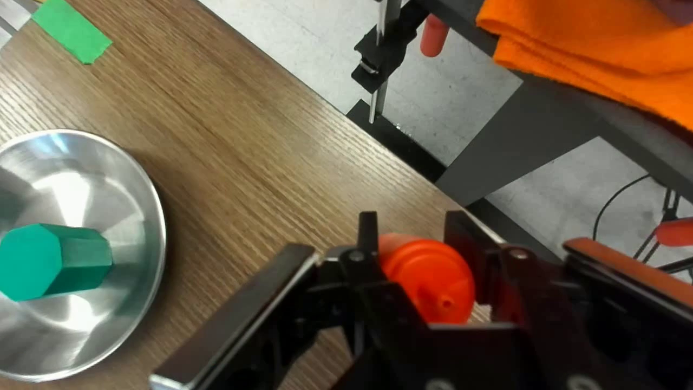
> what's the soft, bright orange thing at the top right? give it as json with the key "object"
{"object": "cloth"}
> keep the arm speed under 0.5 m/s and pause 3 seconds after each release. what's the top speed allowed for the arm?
0.5 m/s
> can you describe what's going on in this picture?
a black gripper is holding a red-orange plastic object near the edge of a wood-grain table. on the left there's a round silver metal dish with a green hexagonal block in it, and a bit of green tape near the top. a dark frame with an orange cloth on it stands to the right, over a grey floor.
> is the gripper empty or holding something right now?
holding something
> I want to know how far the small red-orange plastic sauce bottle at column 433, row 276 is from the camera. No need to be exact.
around 133 mm
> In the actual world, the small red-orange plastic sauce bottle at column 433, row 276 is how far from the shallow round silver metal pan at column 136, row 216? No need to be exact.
around 198 mm
